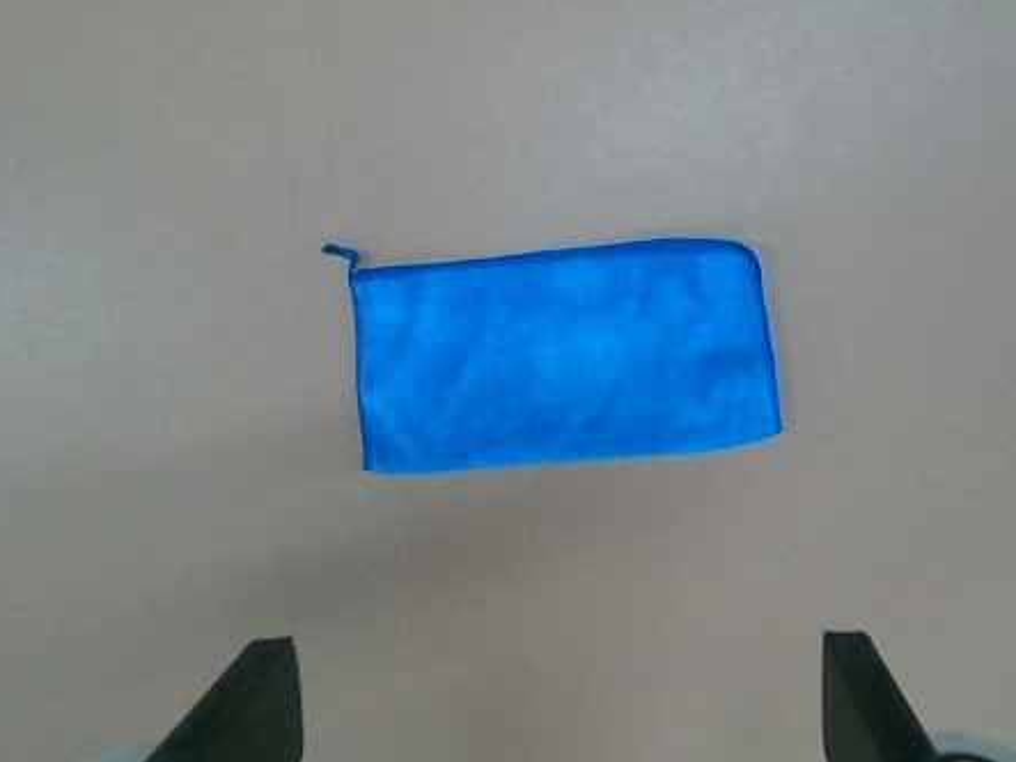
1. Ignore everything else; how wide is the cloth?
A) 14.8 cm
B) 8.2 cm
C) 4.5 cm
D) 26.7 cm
A
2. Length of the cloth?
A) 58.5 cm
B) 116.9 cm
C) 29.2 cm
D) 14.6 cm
C
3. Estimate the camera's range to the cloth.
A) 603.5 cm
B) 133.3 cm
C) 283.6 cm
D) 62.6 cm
D
